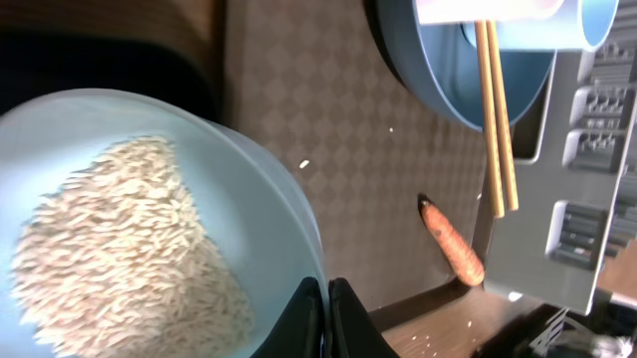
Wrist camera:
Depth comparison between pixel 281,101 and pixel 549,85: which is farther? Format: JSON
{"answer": "pixel 549,85"}

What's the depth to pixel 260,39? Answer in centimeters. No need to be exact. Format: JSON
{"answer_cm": 17}

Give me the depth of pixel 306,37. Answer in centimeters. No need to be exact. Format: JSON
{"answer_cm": 19}

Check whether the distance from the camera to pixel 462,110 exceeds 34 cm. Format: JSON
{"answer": false}

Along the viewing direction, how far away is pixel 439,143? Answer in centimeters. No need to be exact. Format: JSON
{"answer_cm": 28}

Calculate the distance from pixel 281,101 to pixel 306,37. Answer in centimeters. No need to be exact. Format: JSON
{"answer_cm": 4}

